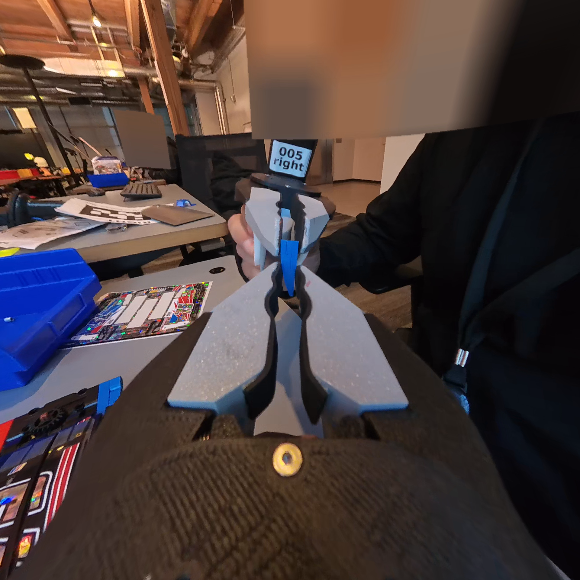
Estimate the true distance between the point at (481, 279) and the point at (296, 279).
18.6 centimeters

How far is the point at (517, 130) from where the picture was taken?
19.5 centimeters

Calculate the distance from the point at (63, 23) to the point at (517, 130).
728.2 centimeters

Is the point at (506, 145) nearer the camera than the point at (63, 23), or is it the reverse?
The point at (506, 145)

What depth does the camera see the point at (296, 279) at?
12.7 centimeters

